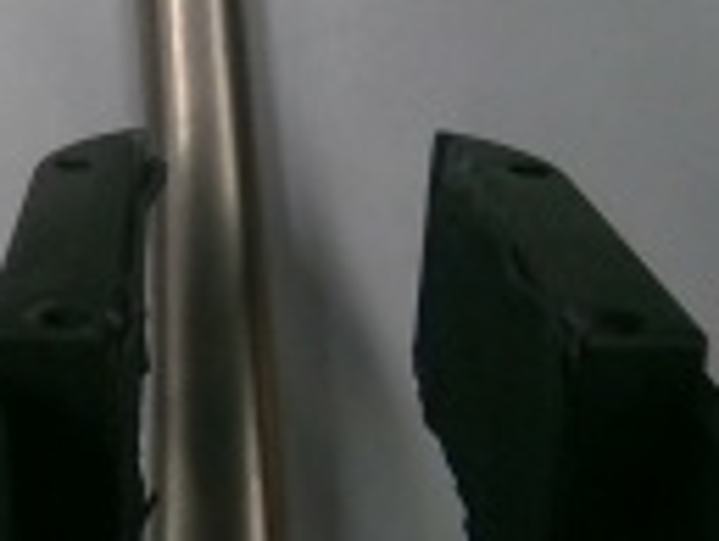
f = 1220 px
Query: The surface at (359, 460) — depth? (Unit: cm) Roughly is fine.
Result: 13 centimeters.
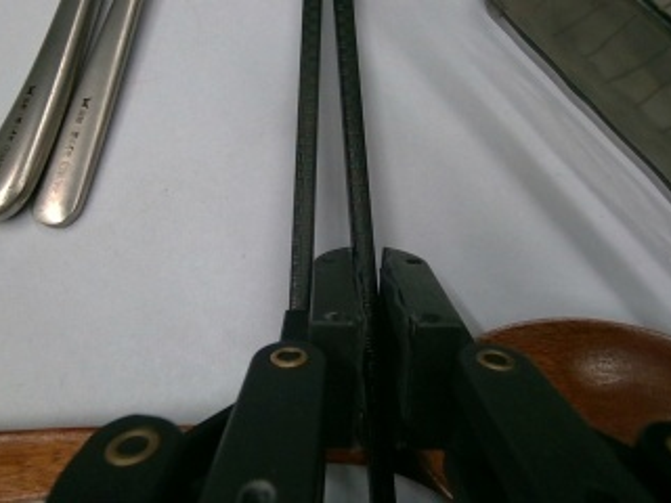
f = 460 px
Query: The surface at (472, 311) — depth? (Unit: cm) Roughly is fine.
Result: 11 centimeters.
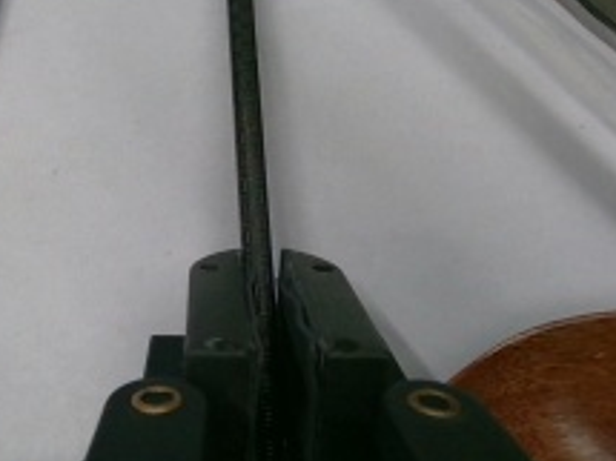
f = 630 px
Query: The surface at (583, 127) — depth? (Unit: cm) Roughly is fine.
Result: 13 centimeters.
